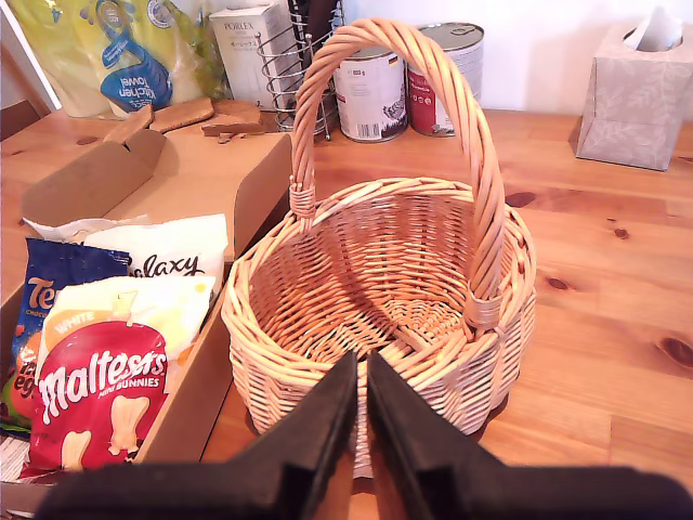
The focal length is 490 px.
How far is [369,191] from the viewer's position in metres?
0.38

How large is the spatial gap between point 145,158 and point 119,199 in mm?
74

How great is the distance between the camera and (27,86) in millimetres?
929

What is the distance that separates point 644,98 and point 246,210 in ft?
1.41

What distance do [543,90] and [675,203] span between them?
0.26m

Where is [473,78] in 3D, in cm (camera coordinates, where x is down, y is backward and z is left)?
(-24.1, -64.3, -15.7)

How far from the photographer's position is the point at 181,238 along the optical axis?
15.33 inches

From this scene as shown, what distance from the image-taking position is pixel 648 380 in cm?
36.4

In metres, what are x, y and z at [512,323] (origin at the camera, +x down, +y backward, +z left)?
(0.036, -0.289, -0.094)

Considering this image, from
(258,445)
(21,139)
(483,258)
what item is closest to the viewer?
(258,445)

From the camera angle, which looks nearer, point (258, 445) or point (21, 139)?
point (258, 445)

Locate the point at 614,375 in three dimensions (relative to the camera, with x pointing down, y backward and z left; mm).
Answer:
(85, -371, -196)

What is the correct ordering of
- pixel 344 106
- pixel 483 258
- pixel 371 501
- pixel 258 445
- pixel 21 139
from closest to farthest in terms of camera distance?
pixel 258 445, pixel 483 258, pixel 371 501, pixel 344 106, pixel 21 139

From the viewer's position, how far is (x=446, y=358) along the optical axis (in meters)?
0.26

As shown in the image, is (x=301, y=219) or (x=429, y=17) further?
(x=429, y=17)

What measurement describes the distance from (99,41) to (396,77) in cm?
46.6

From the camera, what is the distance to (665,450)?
12.74 inches

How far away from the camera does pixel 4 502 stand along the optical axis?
0.28 meters

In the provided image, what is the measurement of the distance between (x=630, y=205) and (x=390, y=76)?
327mm

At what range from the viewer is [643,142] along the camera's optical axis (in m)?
0.55

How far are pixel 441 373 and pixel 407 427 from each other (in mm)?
172

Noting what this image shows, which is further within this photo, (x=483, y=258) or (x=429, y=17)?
(x=429, y=17)

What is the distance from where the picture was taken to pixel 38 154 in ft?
2.62
